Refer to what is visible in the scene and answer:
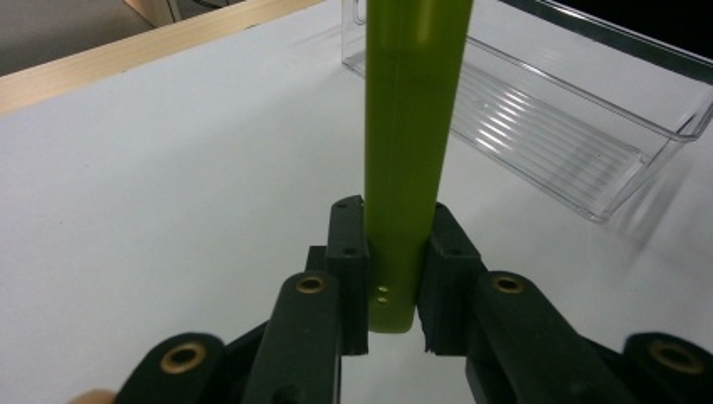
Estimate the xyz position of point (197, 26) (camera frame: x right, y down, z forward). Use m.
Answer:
(-0.181, -0.200, 0.412)

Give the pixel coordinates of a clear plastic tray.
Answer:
(587, 135)

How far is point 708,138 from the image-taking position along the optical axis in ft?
0.987

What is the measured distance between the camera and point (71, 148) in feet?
0.843

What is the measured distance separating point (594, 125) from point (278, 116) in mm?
261

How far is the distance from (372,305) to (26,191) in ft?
0.843

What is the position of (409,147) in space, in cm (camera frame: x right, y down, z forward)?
(1.0, -1.1, 7.0)

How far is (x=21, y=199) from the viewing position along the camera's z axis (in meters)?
0.227

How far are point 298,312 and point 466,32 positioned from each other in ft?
0.182

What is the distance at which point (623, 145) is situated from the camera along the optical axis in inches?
11.32

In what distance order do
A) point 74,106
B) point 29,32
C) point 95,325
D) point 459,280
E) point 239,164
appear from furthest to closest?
point 29,32 → point 74,106 → point 239,164 → point 95,325 → point 459,280

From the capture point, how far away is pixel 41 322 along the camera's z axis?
0.597ft

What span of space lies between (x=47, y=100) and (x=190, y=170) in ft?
0.490

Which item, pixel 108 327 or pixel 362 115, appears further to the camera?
pixel 362 115

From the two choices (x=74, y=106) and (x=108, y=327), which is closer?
(x=108, y=327)

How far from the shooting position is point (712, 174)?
0.906 feet

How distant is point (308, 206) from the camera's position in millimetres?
237

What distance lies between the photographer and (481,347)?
0.070 metres
